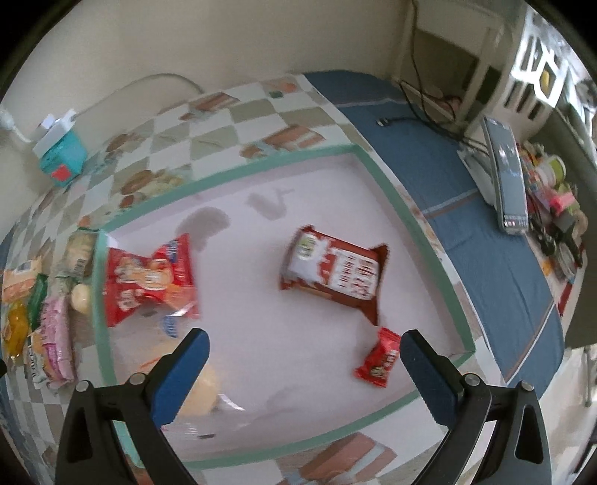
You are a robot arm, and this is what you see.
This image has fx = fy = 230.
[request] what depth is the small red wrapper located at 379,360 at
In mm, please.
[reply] 151
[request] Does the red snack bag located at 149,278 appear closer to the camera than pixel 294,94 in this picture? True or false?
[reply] True
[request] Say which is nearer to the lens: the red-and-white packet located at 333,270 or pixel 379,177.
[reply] red-and-white packet located at 333,270
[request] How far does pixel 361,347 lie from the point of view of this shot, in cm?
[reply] 16.8
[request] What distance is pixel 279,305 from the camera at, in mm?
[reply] 180
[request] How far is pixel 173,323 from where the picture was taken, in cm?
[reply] 17.0
